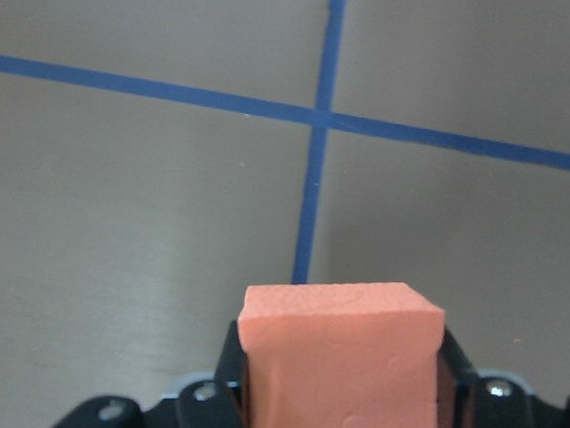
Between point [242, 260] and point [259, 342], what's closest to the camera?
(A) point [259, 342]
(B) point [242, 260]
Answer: A
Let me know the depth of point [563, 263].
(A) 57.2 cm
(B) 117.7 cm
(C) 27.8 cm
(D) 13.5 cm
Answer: C
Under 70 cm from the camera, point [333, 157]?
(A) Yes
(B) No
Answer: A
